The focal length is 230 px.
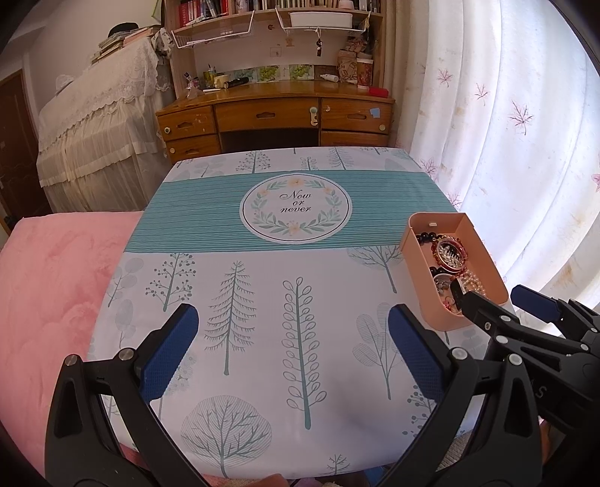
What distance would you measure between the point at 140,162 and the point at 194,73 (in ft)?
2.377

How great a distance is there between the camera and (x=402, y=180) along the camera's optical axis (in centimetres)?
47.1

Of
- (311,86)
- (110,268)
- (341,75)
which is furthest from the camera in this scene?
(341,75)

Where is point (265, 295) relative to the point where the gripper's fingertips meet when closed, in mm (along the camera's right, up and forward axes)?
(-36, -41, 158)

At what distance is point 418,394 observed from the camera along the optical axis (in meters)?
0.183

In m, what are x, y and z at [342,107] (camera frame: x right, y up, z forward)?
(0.217, 0.577, 0.901)

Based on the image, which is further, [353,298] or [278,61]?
[278,61]

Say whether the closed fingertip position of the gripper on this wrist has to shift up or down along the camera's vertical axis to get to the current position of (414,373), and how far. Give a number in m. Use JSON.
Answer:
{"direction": "down", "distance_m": 0.024}

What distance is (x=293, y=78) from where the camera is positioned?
1.253m

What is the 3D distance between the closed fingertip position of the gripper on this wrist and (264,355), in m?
0.146

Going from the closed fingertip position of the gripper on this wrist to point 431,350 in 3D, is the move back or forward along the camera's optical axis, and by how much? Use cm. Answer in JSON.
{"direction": "back", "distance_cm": 6.2}

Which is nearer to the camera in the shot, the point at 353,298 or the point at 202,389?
the point at 202,389

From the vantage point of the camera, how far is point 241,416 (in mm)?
181

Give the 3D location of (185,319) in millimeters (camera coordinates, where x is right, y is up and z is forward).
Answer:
(-51, -39, 94)

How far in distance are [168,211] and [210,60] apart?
1.370 metres

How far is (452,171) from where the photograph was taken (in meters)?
0.543

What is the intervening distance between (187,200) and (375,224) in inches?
14.66

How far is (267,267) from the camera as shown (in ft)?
1.047

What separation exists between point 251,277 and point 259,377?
137mm

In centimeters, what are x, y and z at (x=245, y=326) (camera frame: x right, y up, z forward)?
(-5.9, -10.9, 25.8)

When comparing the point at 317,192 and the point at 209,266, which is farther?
the point at 317,192

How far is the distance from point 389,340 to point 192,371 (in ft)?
0.764

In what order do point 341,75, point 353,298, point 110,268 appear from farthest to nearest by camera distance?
point 341,75
point 110,268
point 353,298

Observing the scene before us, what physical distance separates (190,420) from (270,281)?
209mm

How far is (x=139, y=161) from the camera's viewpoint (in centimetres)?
100.6

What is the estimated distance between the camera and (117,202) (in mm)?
1199

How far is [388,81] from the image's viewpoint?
897 mm
